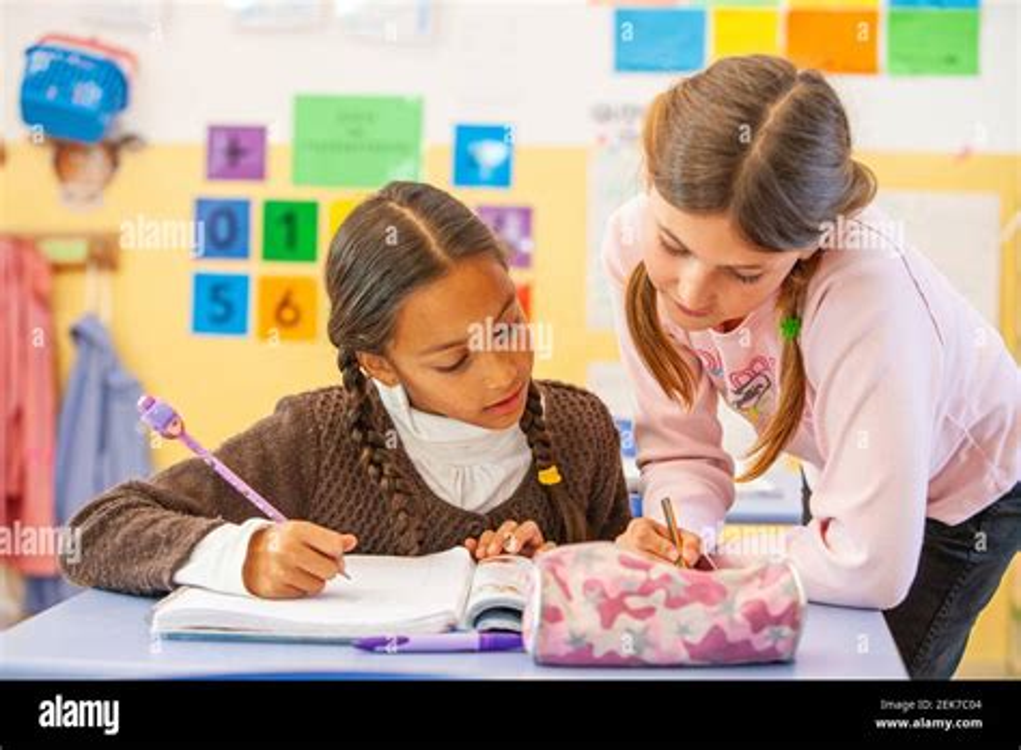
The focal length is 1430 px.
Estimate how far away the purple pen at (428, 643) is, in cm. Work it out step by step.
Opposite edges: (354, 645), (523, 641)
True span across the line of sight ≈ 8.8 cm
Span in pixels = √((523 − 354)² + (645 − 641)²) = 169 px
Distance = focal length × true span / span in pixels = 1430 × 8.8 / 169 = 74.5 cm
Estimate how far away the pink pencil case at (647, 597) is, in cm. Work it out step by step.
Opposite edges: (526, 604), (805, 604)
True span across the line of sight ≈ 14.2 cm
Span in pixels = 805 − 526 = 279 px
Distance = focal length × true span / span in pixels = 1430 × 14.2 / 279 = 72.8 cm
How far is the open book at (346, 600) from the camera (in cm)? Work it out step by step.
Opposite edges: (155, 610), (531, 586)
True span across the line of sight ≈ 20.6 cm
Span in pixels = √((531 − 155)² + (610 − 586)²) = 377 px
Distance = focal length × true span / span in pixels = 1430 × 20.6 / 377 = 78.1 cm
